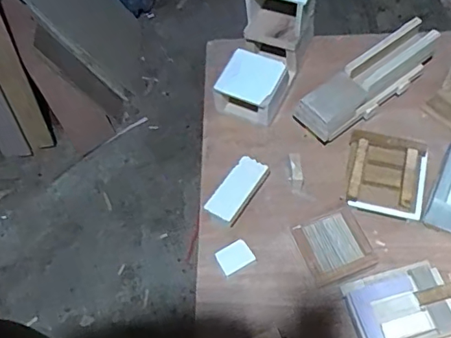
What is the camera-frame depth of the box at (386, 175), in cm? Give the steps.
Edges: (390, 137), (381, 214)
True size across the line of sight ≈ 12.9 cm
Apparent size = √((390 − 381)² + (214 − 137)²) = 78 px
Focal length ≈ 500 px
Depth = focal length × true size ÷ apparent size = 500 × 12.9 ÷ 78 = 82.7 cm
